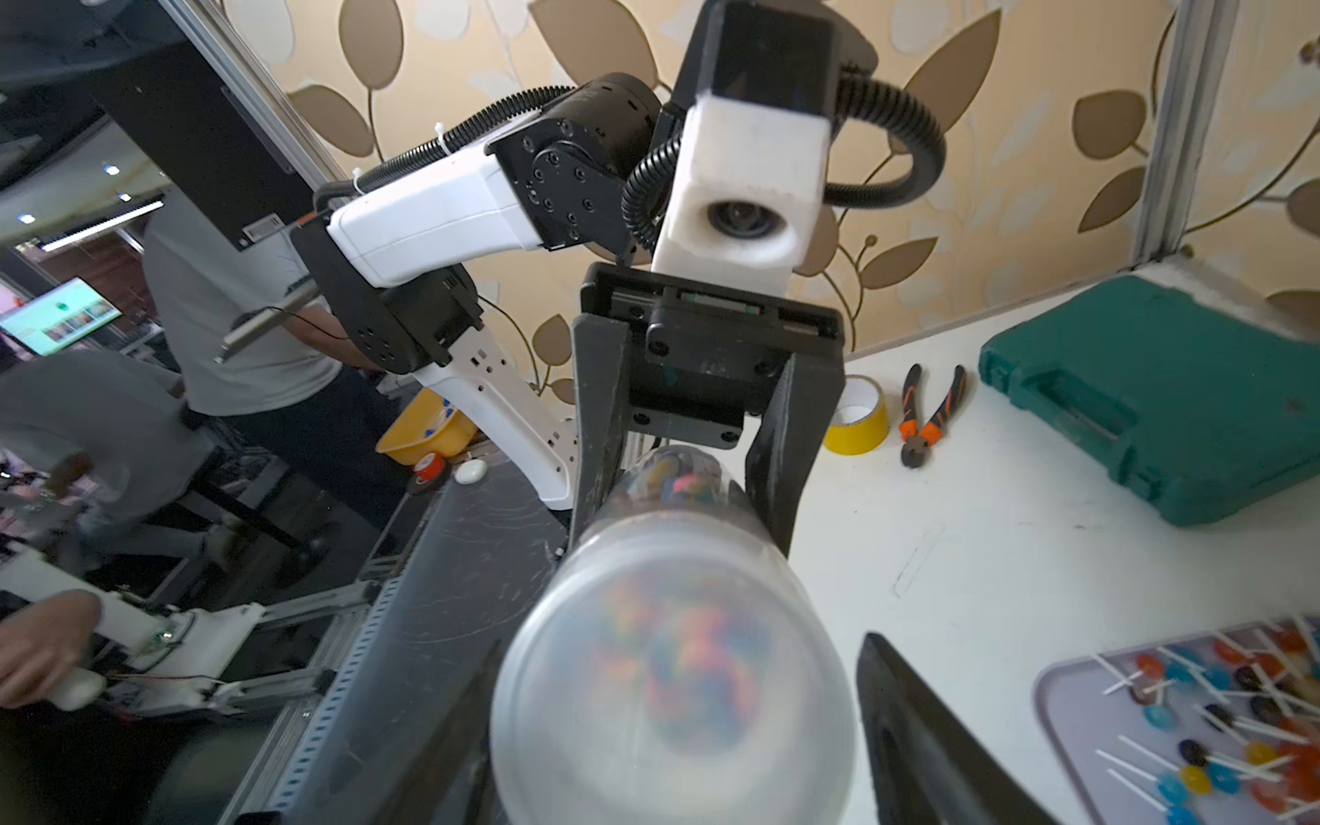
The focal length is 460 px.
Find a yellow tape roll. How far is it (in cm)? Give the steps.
Position in the image: (859, 427)
Edge pixels: (849, 455), (875, 381)
Span in pixels = √((875 - 849)² + (455 - 381)²) = 78 px
Physical span ≈ 9.3 cm
Distance = focal length × physical span / span in pixels = 460 × 9.3 / 78 = 54.8 cm
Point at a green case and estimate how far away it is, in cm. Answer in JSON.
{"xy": [1175, 390], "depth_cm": 41.2}
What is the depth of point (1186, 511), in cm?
37.3
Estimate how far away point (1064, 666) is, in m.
0.355
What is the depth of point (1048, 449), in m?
0.479
